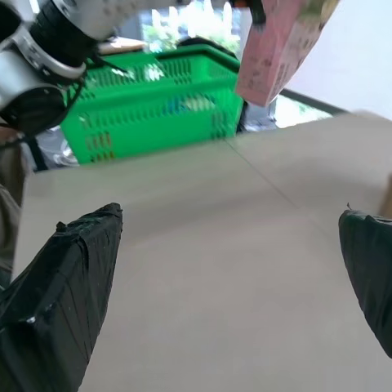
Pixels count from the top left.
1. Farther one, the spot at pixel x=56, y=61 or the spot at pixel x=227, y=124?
the spot at pixel x=227, y=124
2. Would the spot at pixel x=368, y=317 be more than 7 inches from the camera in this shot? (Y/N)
N
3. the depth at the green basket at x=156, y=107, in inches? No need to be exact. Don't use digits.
twenty-three inches
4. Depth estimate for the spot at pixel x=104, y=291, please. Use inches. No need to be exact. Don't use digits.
three inches
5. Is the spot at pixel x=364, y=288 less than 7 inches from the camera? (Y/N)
Y
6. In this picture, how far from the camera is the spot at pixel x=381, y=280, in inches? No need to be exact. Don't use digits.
three inches
